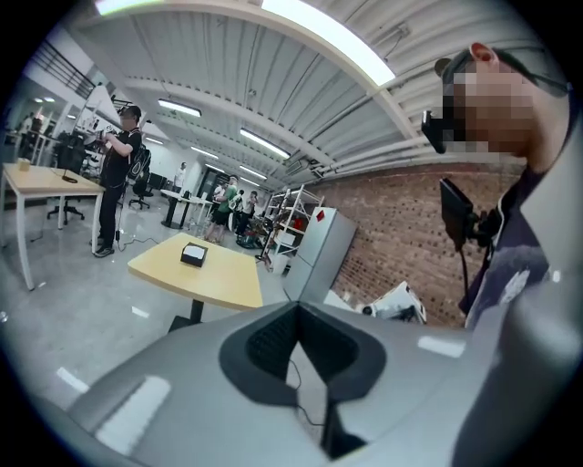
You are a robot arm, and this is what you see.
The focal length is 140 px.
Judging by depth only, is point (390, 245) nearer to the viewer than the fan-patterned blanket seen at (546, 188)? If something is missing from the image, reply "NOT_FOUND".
NOT_FOUND
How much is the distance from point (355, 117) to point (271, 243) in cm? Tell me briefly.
approx 330 cm
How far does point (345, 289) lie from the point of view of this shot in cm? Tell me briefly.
Depth: 184 cm.
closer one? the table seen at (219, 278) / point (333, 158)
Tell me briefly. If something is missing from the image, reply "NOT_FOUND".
the table seen at (219, 278)
